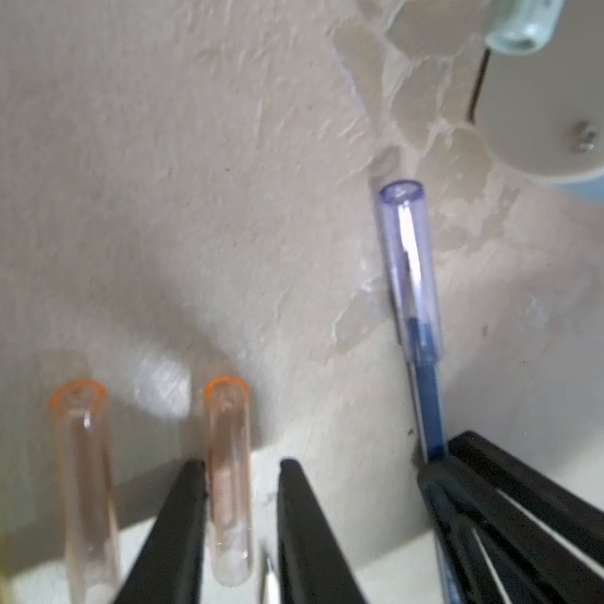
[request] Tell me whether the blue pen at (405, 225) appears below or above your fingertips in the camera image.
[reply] Above
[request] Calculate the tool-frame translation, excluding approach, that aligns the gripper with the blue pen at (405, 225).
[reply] Right 3.9 cm; up 4.5 cm
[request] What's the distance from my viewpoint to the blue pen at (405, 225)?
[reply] About 10.3 cm
